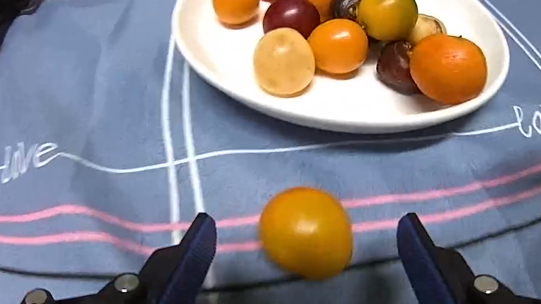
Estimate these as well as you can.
Prompt: Would the part of the cloth at x=77, y=152 survive a crop that discards the left half of the image?
Response: no

Prompt: In image terms, which way, left or right, should the gripper shift to go from the large orange mandarin at x=448, y=66 over to the pale round fruit at x=282, y=54?
Response: left

Prompt: Is the pixel column number of the white plate at x=358, y=103 higher than that of the image's centre column?
Response: yes

Prompt: Looking at a transparency of this image from its reverse side, is the cloth at x=77, y=152 to the left or right?
Response: right

Prompt: With only leftward moves allowed in the camera's view, which of the large orange mandarin at x=448, y=66 or the pale round fruit at x=282, y=54 should be moved to close the gap between them?
Response: the large orange mandarin

Prompt: When adding a border on one side to centre the white plate at x=358, y=103, which side gets the border, left or right?
Response: right

